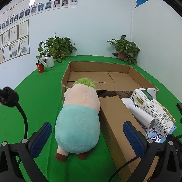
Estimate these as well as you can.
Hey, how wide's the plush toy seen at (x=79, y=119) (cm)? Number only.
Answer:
8.9
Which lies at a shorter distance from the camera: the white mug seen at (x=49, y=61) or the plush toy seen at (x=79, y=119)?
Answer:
plush toy
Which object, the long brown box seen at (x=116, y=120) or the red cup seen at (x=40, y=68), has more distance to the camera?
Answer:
red cup
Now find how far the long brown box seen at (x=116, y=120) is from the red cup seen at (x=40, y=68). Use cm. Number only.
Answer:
69.3
